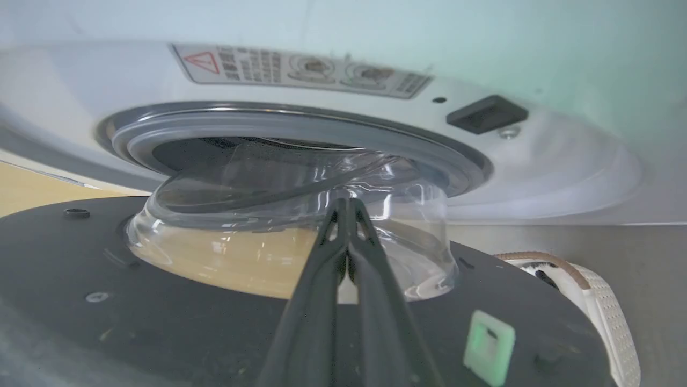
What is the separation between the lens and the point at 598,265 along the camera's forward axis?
39.8cm

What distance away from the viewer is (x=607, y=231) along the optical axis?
399mm

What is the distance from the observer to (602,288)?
319 mm

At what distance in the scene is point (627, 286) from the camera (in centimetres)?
37.2

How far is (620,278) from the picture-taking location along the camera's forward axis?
0.38 meters

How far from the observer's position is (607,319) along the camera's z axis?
28.9cm

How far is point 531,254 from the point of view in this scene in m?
0.37

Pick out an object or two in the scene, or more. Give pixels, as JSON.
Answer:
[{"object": "pale green latch", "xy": [488, 342]}, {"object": "grey gasket", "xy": [321, 128]}, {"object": "glass bowl", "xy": [257, 237]}]
